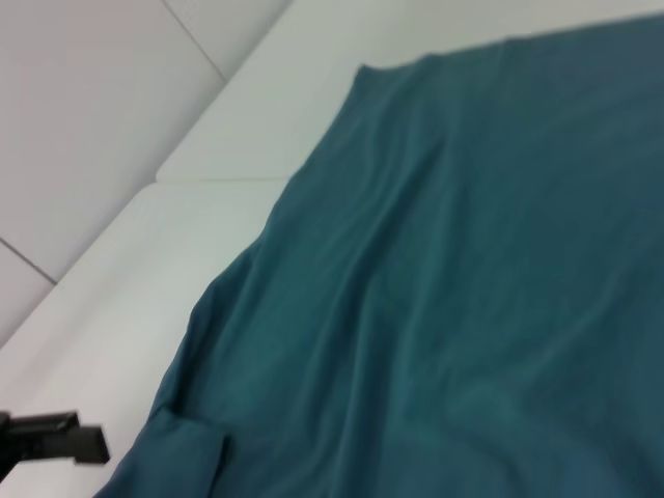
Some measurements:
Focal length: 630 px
- Determine whether pixel x=495, y=117 is located at a distance greater than 390 millimetres from the camera. Reply YES or NO.
- YES
- How far is pixel x=585, y=331 from me, looking through this camera?
- 343 millimetres
- I want to know how far pixel x=633, y=226 is from the camera.
- 373 millimetres
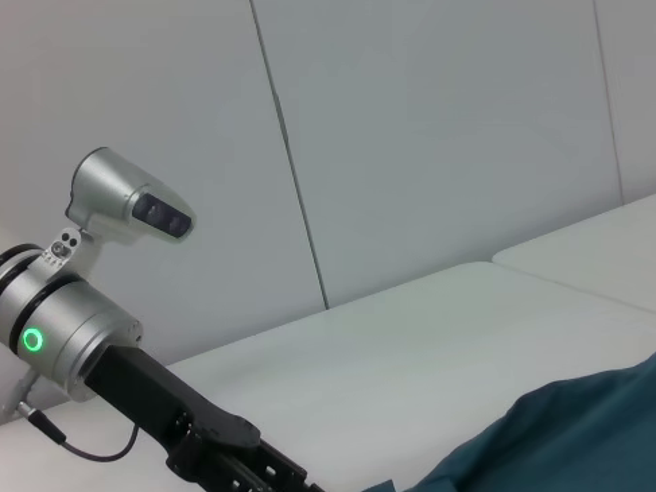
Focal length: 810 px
- Determine whether pixel x=485, y=246 is located at a distance greater than 2000 millimetres from the camera. Reply YES or NO.
- NO
- How far is pixel x=260, y=22 from me, looking through this camera?
- 794 millimetres
- I want to know how far pixel x=643, y=336 is from the camera.
- 620 millimetres
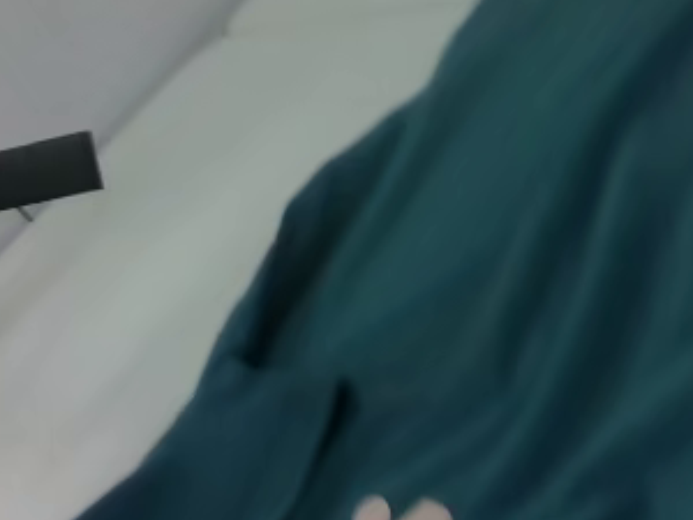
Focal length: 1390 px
- Determine whether pixel x=592, y=359 is located at a distance greater than 300 millimetres from the camera. Reply YES or NO.
- YES
- How far is pixel x=324, y=91 from me, looking through this camera?
- 770 millimetres
- I want to know how far pixel x=509, y=188 is from the camera.
- 549 millimetres
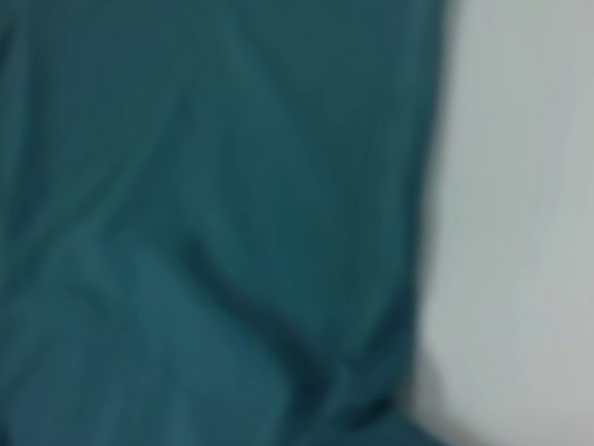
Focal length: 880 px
- Determine whether pixel x=503, y=234 is located at a distance greater than 190 millimetres from the camera. Reply YES or NO.
- YES
- How far is pixel x=551, y=273 from me, looking through this camera?
- 315 millimetres
- I want to know how far pixel x=100, y=236 is from the camera.
- 454 millimetres
